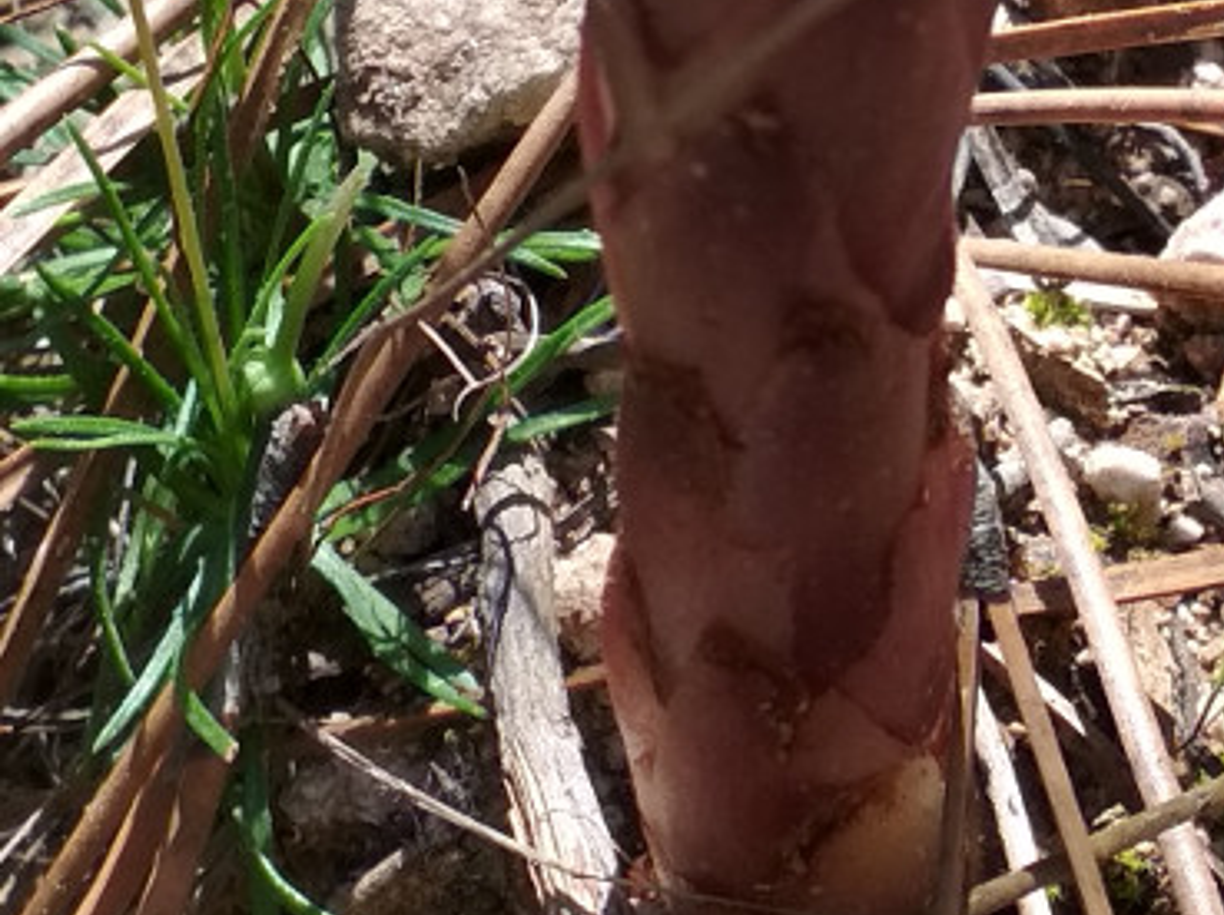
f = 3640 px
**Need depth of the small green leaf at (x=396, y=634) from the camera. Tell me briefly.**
Somewhere near 209 millimetres.

